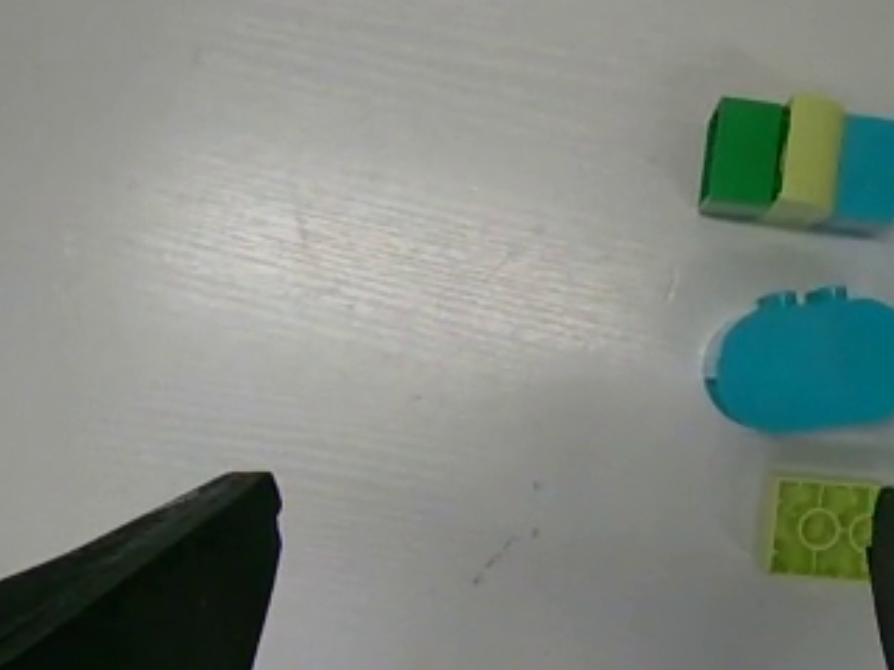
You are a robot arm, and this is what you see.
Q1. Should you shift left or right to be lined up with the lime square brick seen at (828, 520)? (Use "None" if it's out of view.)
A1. right

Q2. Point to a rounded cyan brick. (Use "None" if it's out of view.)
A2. (814, 361)

